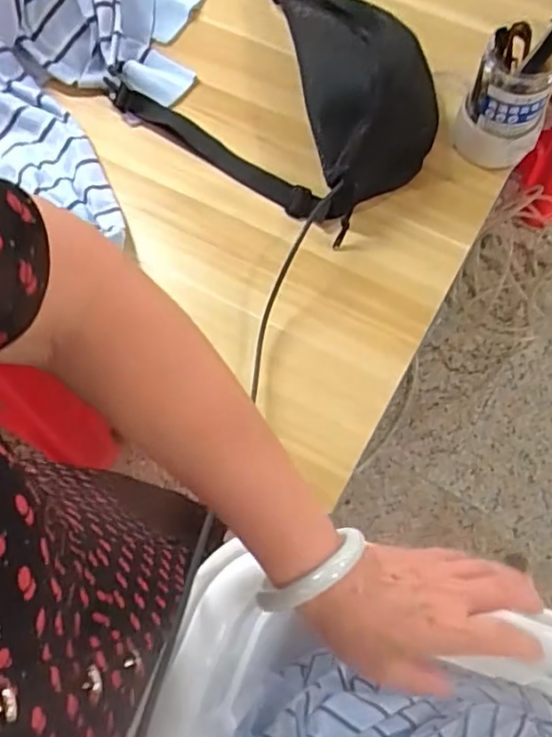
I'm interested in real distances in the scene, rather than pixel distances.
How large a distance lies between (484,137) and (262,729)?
0.66m

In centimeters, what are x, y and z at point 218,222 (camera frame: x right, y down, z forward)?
(-6.1, -15.5, 67.7)

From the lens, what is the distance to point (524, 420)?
1302 mm

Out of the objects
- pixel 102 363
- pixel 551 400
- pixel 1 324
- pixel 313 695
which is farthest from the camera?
pixel 551 400

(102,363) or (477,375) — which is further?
(477,375)

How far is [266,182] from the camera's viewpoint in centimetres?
68.0

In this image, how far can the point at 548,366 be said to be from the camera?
1.34 meters

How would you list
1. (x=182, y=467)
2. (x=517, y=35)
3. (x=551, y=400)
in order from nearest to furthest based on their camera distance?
(x=182, y=467), (x=517, y=35), (x=551, y=400)

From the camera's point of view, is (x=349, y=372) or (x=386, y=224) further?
(x=386, y=224)

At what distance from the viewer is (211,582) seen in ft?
1.34

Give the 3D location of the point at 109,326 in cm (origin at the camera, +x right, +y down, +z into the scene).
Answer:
(-7.0, -1.8, 26.6)

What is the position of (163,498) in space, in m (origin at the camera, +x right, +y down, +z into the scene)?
(-0.143, 0.165, 0.794)

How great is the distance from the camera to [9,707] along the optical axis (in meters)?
0.20

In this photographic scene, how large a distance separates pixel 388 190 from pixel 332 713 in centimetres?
55.5

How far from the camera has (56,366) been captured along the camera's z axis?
0.923 feet

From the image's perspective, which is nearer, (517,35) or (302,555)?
(302,555)

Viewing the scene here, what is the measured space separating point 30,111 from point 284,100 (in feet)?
0.92

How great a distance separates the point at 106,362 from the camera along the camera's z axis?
277 millimetres

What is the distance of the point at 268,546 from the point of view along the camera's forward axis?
0.32 meters

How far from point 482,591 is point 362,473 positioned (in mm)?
924

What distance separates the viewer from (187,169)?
0.70m

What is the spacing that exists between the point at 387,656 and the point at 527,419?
1.08 meters

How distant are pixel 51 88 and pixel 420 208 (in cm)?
43.9
